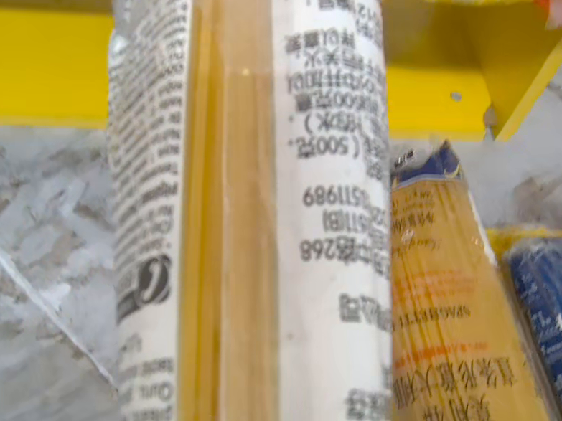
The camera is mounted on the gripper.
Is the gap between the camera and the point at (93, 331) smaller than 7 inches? No.
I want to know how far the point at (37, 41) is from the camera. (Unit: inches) 16
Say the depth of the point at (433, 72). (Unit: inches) 17
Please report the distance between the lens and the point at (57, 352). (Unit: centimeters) 29
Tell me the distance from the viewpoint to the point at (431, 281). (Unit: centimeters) 27
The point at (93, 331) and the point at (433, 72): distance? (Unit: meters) 0.34
